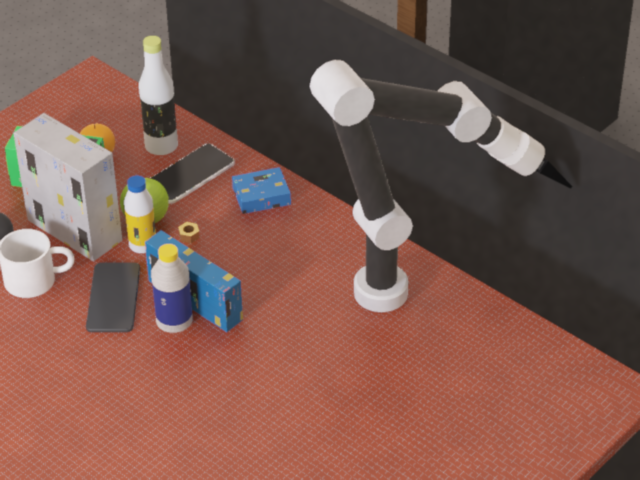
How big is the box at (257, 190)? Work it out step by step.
True size ≈ 8.9 cm
Endpoints: (236, 195), (286, 185)
Size in pixels = sqrt((286 - 236)^2 + (195 - 185)^2) = 51 px
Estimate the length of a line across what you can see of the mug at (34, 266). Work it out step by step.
True size ≈ 11.0 cm
Endpoints: (5, 237), (52, 284)
Size in pixels = sqrt((52 - 5)^2 + (284 - 237)^2) = 66 px
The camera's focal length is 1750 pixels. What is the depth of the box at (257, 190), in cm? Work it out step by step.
Depth = focal length * true size / size in pixels = 1750 * 8.9 / 51 = 305.4 cm
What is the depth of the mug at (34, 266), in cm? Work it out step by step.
Depth = focal length * true size / size in pixels = 1750 * 11.0 / 66 = 291.7 cm
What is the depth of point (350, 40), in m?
3.16
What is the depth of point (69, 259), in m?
2.90
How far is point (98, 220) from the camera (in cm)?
291.5
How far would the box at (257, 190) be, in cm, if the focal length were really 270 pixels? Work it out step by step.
Depth = focal length * true size / size in pixels = 270 * 8.9 / 51 = 47.1 cm
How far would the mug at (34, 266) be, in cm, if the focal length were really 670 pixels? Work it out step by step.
Depth = focal length * true size / size in pixels = 670 * 11.0 / 66 = 111.7 cm
